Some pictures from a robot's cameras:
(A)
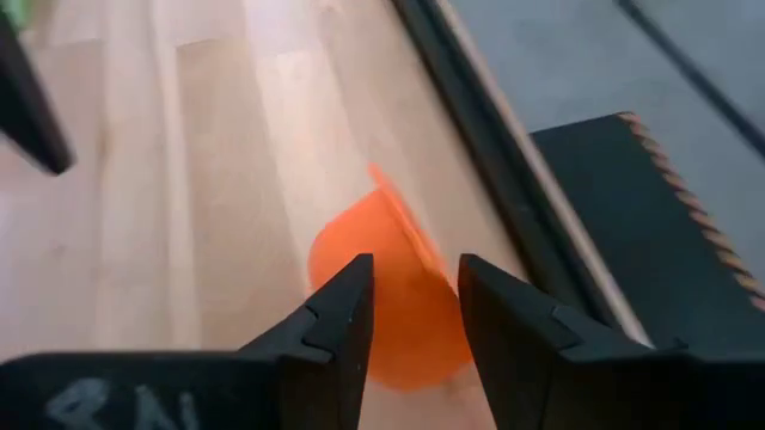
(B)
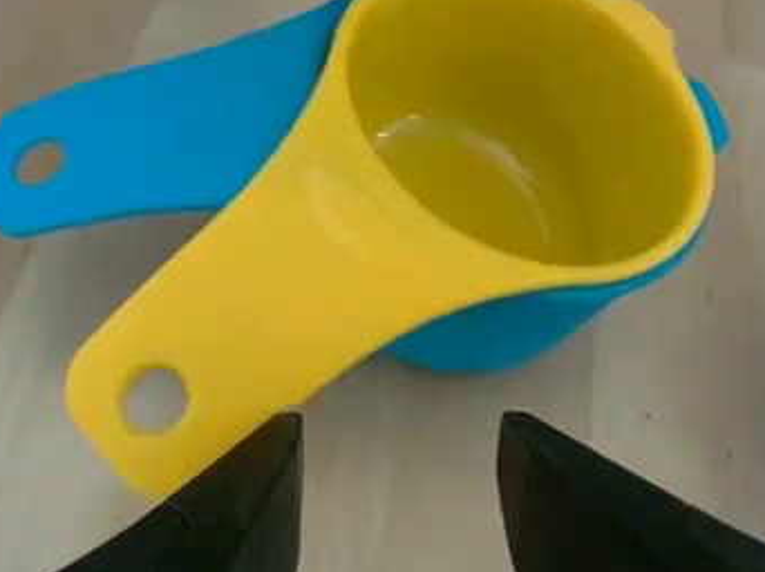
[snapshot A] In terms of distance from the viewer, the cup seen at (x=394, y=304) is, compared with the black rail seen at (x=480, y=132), closer.
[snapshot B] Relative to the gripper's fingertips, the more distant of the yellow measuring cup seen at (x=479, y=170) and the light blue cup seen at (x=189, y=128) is the yellow measuring cup.
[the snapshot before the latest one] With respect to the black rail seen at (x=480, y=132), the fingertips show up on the left side of the frame.
